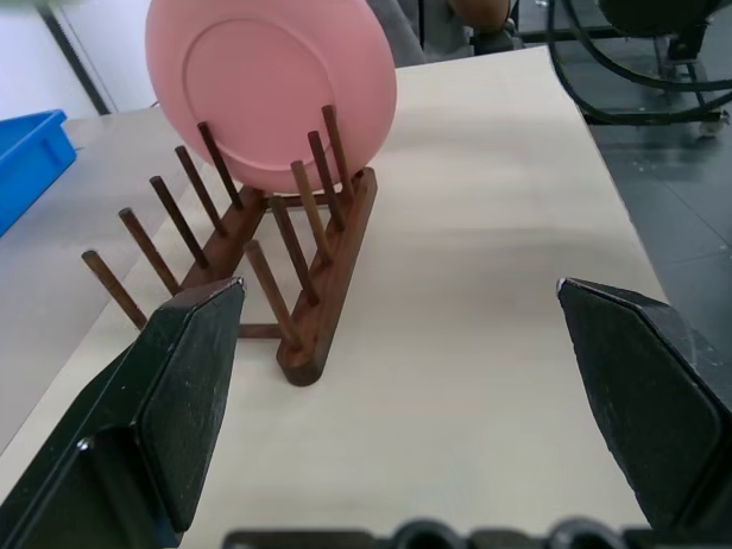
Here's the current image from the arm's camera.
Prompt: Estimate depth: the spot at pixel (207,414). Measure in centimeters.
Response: 8.0 cm

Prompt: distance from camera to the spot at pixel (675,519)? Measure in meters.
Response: 0.067 m

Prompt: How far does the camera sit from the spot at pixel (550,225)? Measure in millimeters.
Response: 328 mm

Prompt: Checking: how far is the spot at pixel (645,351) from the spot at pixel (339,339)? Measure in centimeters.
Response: 21.8 cm

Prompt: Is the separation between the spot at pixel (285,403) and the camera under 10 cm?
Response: no

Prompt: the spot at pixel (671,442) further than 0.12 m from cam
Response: no

